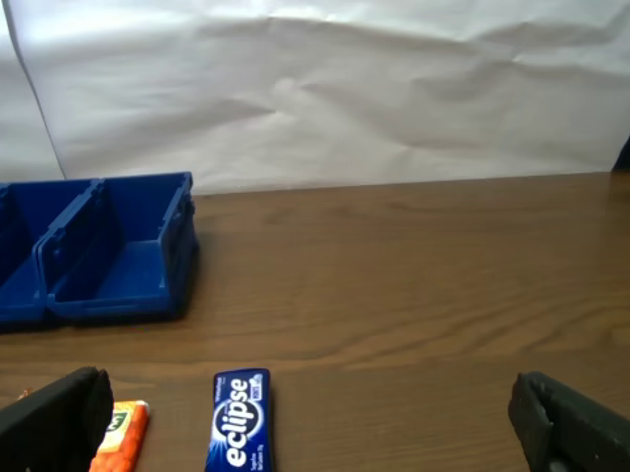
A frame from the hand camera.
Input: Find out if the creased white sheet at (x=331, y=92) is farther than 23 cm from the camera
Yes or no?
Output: Yes.
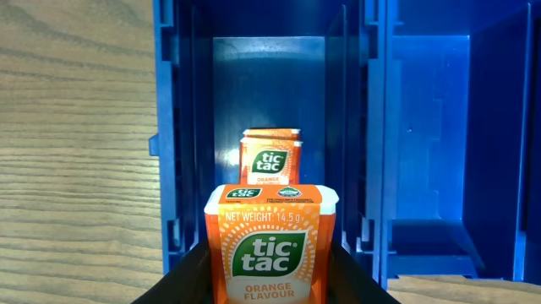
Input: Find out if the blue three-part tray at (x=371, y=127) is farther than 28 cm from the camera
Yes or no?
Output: No.
